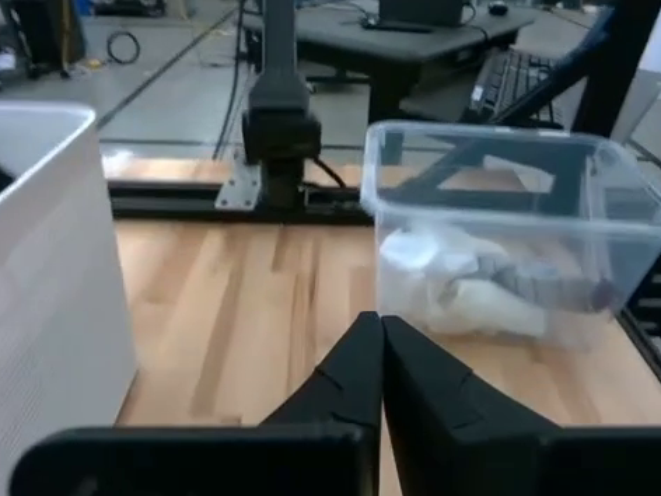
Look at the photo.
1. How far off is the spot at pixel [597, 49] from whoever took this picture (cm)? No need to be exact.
45 cm
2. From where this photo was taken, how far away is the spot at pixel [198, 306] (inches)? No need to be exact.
18 in
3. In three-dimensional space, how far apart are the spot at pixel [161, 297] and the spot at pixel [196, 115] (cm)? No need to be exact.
301 cm
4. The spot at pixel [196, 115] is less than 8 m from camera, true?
Yes
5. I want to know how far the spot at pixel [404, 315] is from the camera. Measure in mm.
427 mm
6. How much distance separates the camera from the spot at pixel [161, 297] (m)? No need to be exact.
0.47 m
